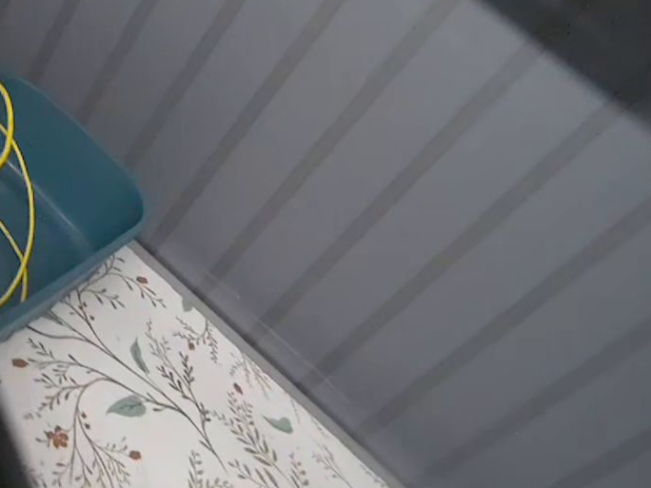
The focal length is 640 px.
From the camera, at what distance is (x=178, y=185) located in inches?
20.85

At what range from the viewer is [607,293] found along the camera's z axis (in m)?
0.511

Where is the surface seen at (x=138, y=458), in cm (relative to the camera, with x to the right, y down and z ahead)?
(-10.6, 11.8, 36.0)

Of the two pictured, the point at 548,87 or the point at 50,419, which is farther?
the point at 548,87

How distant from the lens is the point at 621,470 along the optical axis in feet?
1.806

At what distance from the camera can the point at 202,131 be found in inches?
20.16

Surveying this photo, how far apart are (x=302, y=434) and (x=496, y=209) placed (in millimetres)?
197

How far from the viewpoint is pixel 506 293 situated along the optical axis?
1.708ft

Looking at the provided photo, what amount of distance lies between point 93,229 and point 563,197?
309 mm

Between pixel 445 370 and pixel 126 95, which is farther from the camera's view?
pixel 445 370

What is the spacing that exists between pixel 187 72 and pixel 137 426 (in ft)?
0.856

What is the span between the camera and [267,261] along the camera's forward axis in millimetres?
539

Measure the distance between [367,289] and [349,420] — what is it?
0.113 m

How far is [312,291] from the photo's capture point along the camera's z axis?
21.38 inches

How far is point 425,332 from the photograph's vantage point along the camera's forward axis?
21.24 inches

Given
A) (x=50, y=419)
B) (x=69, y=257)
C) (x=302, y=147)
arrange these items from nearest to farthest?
(x=50, y=419) → (x=69, y=257) → (x=302, y=147)

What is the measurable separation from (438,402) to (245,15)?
313 mm

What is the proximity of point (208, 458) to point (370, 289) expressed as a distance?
18.9 centimetres

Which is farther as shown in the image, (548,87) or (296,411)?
(296,411)

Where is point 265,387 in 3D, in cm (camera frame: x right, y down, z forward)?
(-4.8, 10.2, 50.0)

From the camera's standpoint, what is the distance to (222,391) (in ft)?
1.507

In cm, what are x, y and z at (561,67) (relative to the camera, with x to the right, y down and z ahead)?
(13.1, -10.1, 46.9)

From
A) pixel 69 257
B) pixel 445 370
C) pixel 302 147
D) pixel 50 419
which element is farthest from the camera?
pixel 445 370
